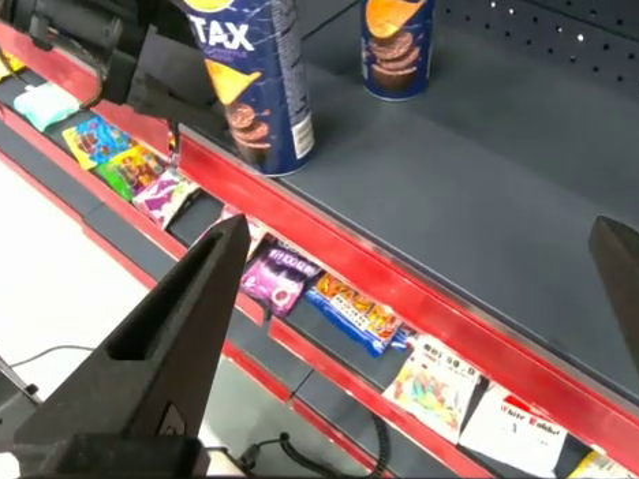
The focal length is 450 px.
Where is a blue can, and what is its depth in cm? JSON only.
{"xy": [246, 29], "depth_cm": 25.8}
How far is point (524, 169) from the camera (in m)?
0.387
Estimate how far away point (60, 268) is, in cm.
133.7
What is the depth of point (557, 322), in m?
0.305
